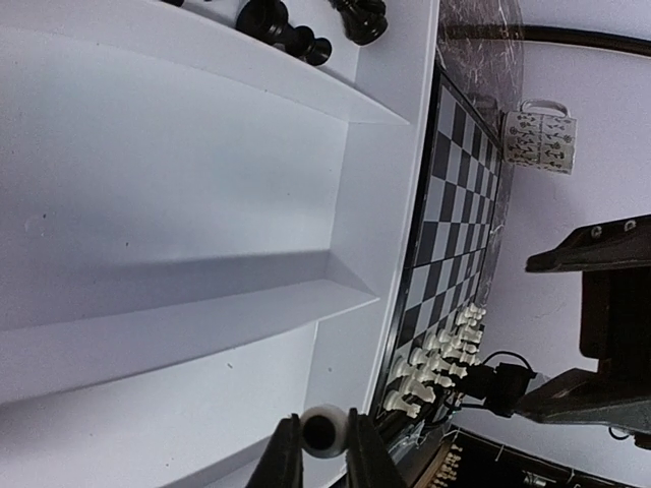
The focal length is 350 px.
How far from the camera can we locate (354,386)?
0.167 m

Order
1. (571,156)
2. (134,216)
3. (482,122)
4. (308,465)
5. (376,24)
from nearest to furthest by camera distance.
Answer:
(308,465) → (134,216) → (376,24) → (482,122) → (571,156)

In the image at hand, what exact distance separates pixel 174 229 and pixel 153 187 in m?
0.015

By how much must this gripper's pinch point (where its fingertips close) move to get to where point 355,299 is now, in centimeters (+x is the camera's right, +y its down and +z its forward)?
(1.4, -3.1, 5.8)

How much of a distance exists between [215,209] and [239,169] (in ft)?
0.055

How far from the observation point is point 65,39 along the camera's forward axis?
0.202ft

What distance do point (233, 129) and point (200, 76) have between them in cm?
2.2

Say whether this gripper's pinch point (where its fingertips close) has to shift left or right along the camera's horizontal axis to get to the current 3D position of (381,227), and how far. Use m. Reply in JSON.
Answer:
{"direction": "right", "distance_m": 0.027}

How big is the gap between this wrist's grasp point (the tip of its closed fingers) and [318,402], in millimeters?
95

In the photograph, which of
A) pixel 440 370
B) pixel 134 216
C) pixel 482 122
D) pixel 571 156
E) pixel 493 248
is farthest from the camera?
pixel 493 248

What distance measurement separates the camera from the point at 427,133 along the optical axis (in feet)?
0.690

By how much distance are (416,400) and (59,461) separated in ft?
0.958

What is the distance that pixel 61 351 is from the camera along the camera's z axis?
2.73 inches

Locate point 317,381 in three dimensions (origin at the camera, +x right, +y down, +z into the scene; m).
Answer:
(0.001, 0.074, 0.181)

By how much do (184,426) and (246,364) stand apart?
0.039 meters

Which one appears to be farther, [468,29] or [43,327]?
[468,29]

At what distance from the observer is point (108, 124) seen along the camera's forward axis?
7.8cm

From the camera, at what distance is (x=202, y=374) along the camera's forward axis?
125 millimetres

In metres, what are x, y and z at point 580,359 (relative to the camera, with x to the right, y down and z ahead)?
(0.588, 0.254, 0.597)

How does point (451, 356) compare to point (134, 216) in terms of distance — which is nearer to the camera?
point (134, 216)

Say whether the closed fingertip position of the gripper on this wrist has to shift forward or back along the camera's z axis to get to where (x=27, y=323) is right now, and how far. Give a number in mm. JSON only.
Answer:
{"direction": "back", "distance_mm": 22}

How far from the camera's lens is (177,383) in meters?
0.116

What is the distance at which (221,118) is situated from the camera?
0.106 metres

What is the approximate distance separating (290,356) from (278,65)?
131 mm

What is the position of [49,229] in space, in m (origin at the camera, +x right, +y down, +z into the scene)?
(-0.069, -0.004, 0.072)

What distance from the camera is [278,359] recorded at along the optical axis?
0.160 m
